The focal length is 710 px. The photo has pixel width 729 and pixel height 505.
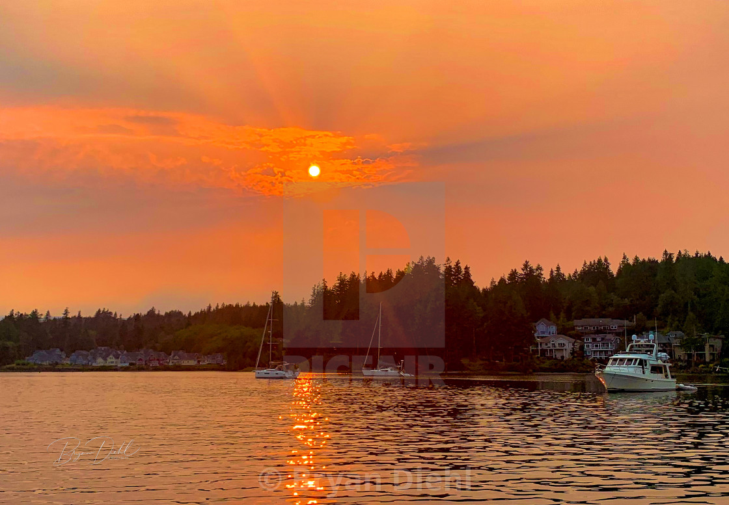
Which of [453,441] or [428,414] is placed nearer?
[453,441]

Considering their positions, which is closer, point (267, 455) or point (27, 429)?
point (267, 455)

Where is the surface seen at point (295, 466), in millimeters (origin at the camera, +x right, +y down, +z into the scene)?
(-3160, 9792, 32344)

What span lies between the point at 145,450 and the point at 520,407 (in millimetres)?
37563

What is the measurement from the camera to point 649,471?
31141 mm

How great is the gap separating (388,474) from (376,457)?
15.5 feet

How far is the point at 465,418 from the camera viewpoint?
177ft

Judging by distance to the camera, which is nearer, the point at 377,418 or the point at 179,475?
the point at 179,475

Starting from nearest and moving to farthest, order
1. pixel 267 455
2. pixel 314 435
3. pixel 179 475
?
pixel 179 475 < pixel 267 455 < pixel 314 435

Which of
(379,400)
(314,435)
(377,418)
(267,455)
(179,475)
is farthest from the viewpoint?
(379,400)

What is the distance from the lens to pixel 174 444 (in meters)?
40.0

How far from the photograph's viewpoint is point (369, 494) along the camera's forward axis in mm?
26281

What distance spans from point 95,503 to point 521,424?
105 ft

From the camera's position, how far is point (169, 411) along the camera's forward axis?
64688 millimetres

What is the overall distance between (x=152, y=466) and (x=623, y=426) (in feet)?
108

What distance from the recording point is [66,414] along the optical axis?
61406mm

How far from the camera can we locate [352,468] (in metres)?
31.6

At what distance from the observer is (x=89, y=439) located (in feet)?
141

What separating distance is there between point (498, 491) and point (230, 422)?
3038 centimetres

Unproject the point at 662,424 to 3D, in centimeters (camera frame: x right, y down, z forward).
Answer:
(2182, 1256, 5188)

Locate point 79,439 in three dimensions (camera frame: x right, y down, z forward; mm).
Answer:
(-17097, 11229, 42500)

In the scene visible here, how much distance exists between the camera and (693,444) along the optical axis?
40.3 metres

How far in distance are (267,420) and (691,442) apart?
2965 cm
